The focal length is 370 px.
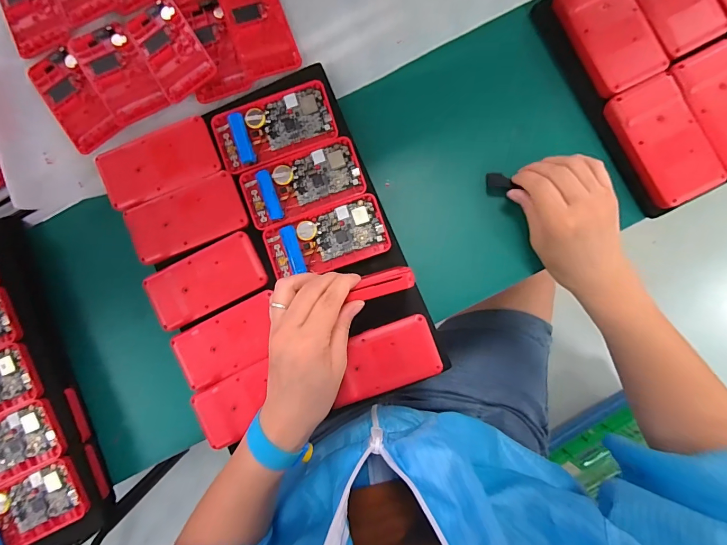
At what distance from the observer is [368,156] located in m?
0.397

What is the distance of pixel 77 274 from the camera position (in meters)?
0.410

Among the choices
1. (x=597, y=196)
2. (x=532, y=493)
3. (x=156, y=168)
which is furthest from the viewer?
(x=156, y=168)

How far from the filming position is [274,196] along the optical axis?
377mm

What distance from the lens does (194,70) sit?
1.257 feet

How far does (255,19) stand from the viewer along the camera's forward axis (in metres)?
0.392

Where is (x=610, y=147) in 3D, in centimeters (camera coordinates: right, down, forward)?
(24.8, -12.6, 39.1)

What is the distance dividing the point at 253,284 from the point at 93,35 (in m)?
0.328

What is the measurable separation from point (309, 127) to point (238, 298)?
0.191 meters

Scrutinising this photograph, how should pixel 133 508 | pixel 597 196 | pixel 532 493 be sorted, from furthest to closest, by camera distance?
pixel 133 508
pixel 597 196
pixel 532 493

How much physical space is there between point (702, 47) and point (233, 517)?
0.615 m

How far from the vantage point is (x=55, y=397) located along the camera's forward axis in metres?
0.362

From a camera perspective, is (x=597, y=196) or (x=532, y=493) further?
(x=597, y=196)

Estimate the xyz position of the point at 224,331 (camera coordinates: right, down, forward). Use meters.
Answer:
(-0.141, 0.060, 0.367)

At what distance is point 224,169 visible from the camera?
375 millimetres

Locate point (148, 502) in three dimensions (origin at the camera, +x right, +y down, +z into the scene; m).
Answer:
(-0.544, 0.584, 0.898)

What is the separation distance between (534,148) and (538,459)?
0.329 meters

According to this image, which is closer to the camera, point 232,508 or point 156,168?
point 232,508

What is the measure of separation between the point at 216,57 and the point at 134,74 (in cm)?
9.1

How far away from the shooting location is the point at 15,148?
1.212ft

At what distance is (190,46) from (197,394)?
365mm

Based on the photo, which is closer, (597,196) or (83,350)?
(597,196)

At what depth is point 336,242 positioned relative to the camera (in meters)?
0.380
